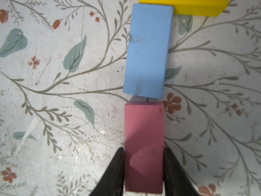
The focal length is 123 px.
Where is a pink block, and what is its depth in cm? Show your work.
Pixel: (143, 146)
Endpoints: (124, 147), (163, 147)
Apparent size = 163 − 124 = 39 px
True size ≈ 2.8 cm
Depth = focal length × true size / apparent size = 123 × 2.8 / 39 = 8.8 cm
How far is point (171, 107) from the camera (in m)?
0.10
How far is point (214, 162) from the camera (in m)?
0.10
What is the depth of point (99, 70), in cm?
10.5
